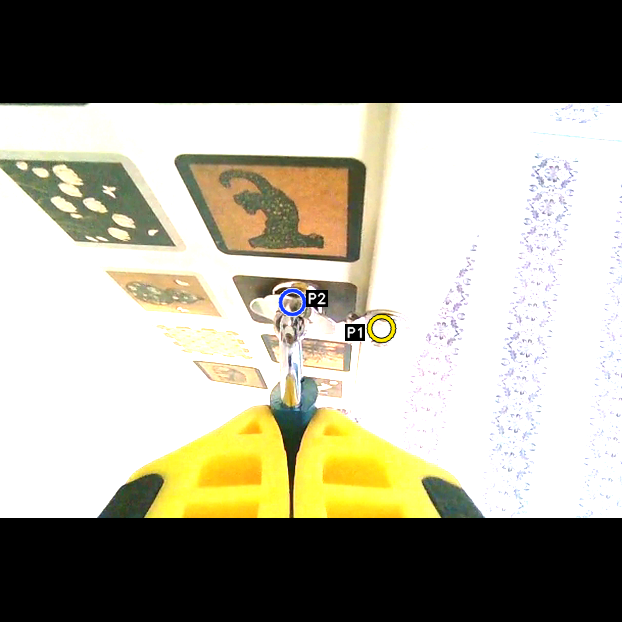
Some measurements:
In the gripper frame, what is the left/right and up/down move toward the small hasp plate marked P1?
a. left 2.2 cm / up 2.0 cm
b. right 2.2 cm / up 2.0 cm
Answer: b
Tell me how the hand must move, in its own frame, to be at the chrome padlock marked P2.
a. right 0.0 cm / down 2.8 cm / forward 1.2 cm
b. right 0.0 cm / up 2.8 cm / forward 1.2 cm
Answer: b
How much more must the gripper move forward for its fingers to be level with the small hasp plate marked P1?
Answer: 1.4 cm.
